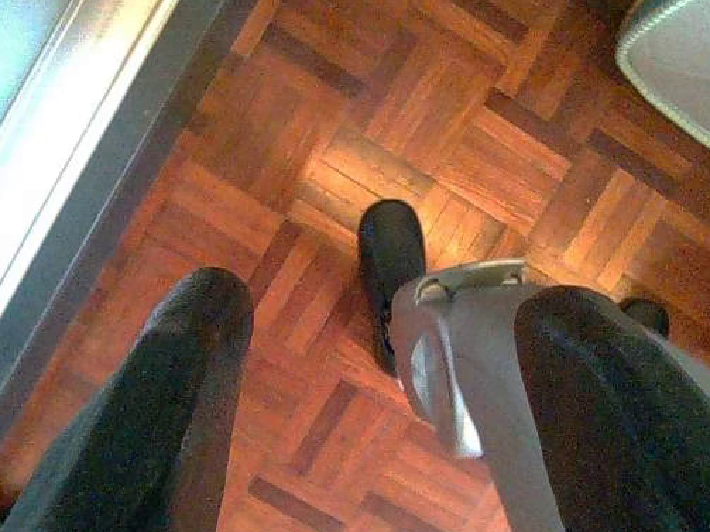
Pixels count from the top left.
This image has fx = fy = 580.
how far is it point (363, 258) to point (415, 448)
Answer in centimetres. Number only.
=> 23.0
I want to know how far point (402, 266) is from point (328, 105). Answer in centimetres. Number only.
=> 19.5
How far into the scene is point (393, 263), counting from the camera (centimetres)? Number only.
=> 62.4
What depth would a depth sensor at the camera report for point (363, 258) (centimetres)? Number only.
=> 64.1
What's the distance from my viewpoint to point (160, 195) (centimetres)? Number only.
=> 61.6
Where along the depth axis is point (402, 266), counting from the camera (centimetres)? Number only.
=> 62.3
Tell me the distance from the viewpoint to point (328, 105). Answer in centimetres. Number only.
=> 63.0
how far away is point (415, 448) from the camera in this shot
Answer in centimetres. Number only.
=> 66.3
